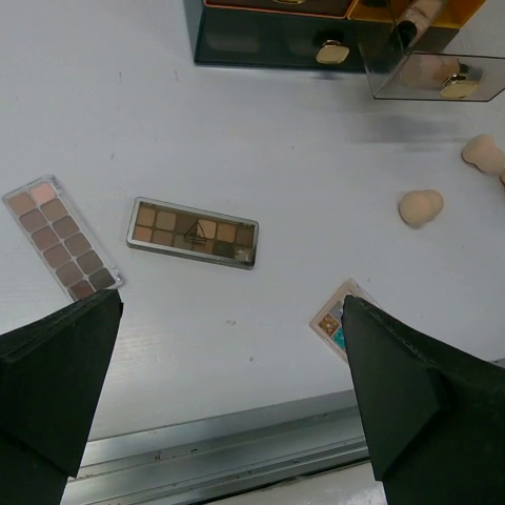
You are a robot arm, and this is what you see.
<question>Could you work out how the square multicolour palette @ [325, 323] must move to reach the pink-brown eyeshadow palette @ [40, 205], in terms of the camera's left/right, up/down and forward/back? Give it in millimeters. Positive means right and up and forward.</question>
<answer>(-278, +117, -34)</answer>
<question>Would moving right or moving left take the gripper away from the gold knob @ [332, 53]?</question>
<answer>left</answer>
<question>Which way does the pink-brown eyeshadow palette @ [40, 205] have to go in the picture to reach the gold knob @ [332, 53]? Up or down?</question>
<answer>up</answer>
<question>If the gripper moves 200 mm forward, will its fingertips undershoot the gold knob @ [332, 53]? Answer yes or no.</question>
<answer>Yes.</answer>
